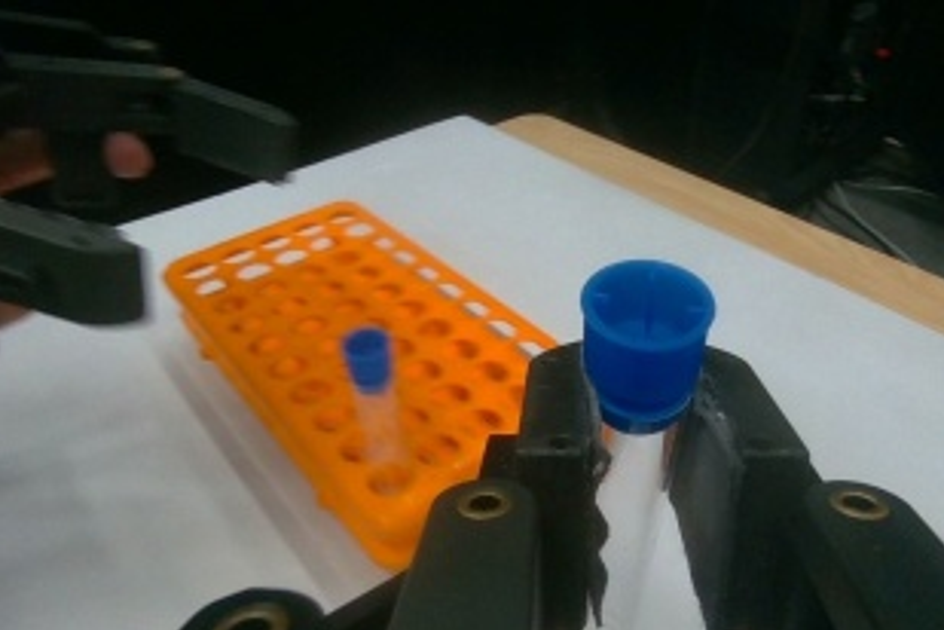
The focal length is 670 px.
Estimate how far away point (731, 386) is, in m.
0.09
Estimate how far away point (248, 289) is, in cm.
36.0
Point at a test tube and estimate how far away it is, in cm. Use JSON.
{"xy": [368, 344], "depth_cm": 21.7}
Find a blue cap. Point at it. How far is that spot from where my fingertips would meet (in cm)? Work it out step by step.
Where the fingertips would meet: at (619, 405), depth: about 11.2 cm
Blue cap: at (646, 298), depth: about 7.3 cm
Forward = object depth - fingertip depth = 7.3 - 11.2 = -3.9 cm
Right of the fingertips: about 0.0 cm
Down from the fingertips: about -1.4 cm
Total distance = sqrt(forward^2 + right^2 + down^2) = sqrt((-3.9)^2 + 0.0^2 + (-1.4)^2) = 4.1 cm
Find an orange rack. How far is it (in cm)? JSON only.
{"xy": [328, 273], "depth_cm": 37.0}
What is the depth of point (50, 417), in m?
0.35
